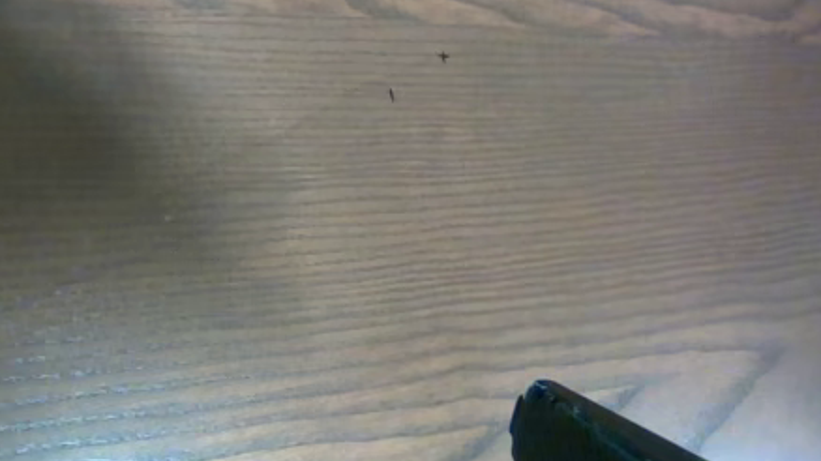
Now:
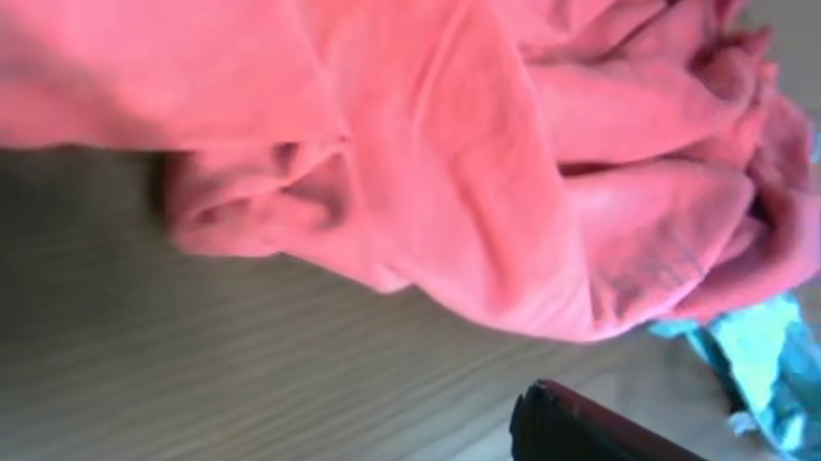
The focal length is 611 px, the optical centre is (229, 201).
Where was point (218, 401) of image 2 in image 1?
[500, 242]
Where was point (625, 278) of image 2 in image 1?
out of view
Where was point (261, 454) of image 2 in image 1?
[527, 283]
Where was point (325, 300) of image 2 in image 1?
[572, 195]
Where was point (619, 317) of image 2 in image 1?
out of view
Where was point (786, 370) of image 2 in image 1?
out of view
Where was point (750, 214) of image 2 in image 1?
out of view
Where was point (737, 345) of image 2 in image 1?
out of view
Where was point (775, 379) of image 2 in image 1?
out of view
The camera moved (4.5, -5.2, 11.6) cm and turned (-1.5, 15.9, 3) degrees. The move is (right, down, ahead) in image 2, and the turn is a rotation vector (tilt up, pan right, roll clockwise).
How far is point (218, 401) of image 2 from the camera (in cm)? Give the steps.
Match in image 1: (500, 242)
Lens distortion: small
Without the rotation = (500, 242) rotated by (1.5, -15.9, -3) degrees = (316, 214)
Parallax in y = 214 - 401 = -187 px
Pixels from centre = 214 - 201 = 13 px
Depth = (focal length · move down - pixels from centre · move ahead) / parallax = (611 · (-5.2) - 13 · 11.6) / (-187) = (-3177.2 - 150.8) / (-187) = -3328 / (-187) = 17.8 cm
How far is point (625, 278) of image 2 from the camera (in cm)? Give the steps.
Match in image 1: out of view, so can't triangulate
Depth ≈ 28.3 cm
